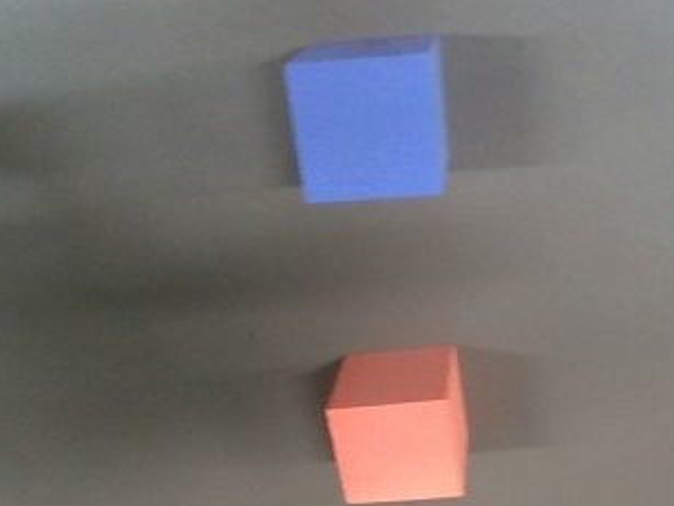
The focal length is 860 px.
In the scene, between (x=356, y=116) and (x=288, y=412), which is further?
(x=288, y=412)

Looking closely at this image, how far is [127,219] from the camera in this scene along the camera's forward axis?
47.2cm

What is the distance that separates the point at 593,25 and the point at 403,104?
0.104m

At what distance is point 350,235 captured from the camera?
17.80 inches

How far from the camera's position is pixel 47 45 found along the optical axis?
1.457 feet

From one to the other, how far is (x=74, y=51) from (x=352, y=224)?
15.5cm

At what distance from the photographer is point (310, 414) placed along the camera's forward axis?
49.9 centimetres

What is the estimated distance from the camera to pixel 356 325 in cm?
47.1

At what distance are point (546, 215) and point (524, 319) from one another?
6.0cm

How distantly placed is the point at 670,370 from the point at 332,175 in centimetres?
21.8

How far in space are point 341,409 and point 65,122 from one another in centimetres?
19.9

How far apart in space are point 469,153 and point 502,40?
55 mm

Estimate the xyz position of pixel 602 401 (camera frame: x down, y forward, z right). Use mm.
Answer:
(83, 460, 148)

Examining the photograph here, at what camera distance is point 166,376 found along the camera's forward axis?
506mm

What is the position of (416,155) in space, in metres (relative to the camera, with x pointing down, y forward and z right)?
(-0.040, 0.366, 0.034)

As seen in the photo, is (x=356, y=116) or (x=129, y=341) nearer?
(x=356, y=116)

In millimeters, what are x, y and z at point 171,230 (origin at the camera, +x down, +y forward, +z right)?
(-10, 470, -85)

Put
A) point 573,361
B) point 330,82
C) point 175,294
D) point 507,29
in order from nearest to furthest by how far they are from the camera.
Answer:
1. point 330,82
2. point 507,29
3. point 573,361
4. point 175,294

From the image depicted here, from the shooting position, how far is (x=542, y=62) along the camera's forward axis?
0.400 meters

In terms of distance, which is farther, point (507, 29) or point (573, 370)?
point (573, 370)

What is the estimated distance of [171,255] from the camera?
0.475 meters

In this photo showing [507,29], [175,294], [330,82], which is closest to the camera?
[330,82]

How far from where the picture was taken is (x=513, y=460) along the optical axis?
1.594ft
